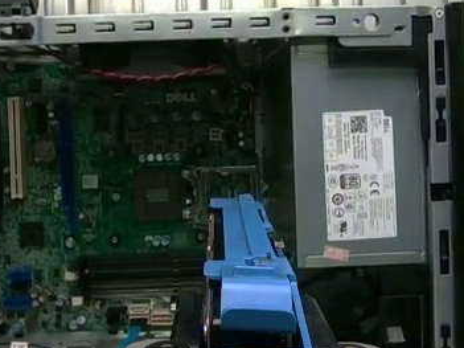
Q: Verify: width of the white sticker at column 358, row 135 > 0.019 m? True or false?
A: true
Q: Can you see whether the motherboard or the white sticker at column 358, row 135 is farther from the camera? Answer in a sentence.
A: The motherboard is farther.
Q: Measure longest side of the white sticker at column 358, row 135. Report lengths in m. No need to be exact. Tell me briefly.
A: Around 0.08 m long.
